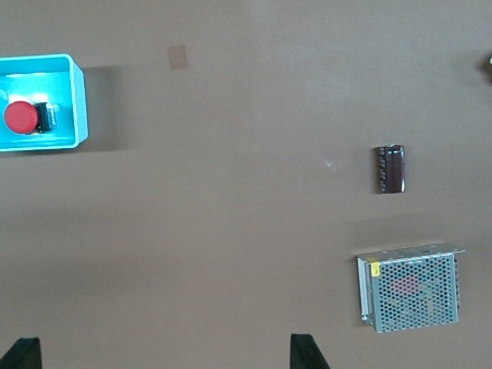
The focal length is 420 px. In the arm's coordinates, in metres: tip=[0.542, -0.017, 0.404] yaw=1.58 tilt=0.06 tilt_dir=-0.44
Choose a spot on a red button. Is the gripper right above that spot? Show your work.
Red button: at (21, 113)
Going straight down, the gripper lands at: (196, 187)
Gap right in the picture ≈ -0.201 m
Gap up in the picture ≈ 0.102 m
Picture right, in the arm's axes = (cos(yaw), sin(yaw)) = (cos(1.58), sin(1.58)) = (-0.009, 1.000)
Picture up, in the arm's axes = (-sin(yaw), cos(yaw)) = (-1.000, -0.009)
Move = gap right × picture right + gap up × picture up = -0.201 × (-0.009, 1.000) + 0.102 × (-1.000, -0.009) = (-0.100, -0.202) m
Goal = tip + move = (0.542, -0.017) + (-0.100, -0.202) = (0.442, -0.219) m
Length of the move = √((-0.100)² + (-0.202)²) = 0.225 m
Lined up (within 0.02 m)? 0.225 ≥ 0.02, so no
